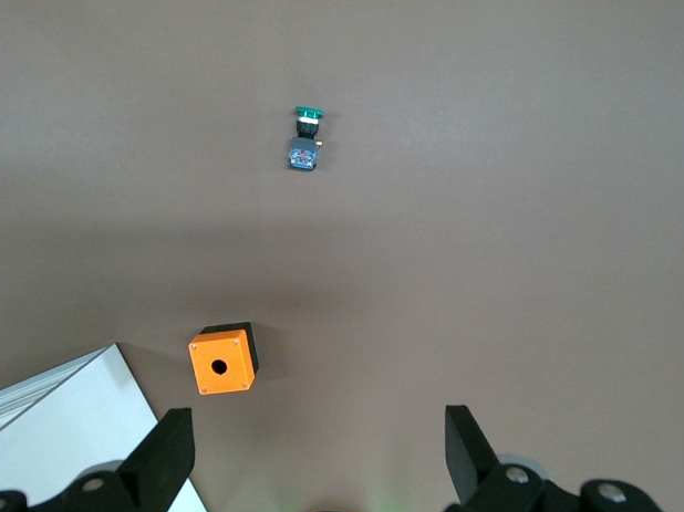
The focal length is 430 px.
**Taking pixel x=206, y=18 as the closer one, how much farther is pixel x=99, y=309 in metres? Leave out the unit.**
0.098

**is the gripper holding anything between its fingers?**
no, there's nothing held between the two fingers.

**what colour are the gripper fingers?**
they're black.

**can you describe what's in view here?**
a plain greyish-beige surface has a small push-button switch with a green top and a blue base near the top, and an orange and black box with a round hole in its face lower down. a white, flat-topped object with layered edges pokes in at the lower left. two black gripper fingers reach in from the bottom corners.

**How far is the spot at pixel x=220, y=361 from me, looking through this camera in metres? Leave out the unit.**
0.608

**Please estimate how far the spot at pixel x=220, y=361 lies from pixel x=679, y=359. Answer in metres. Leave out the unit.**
0.677

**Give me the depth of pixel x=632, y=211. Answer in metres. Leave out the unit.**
0.583

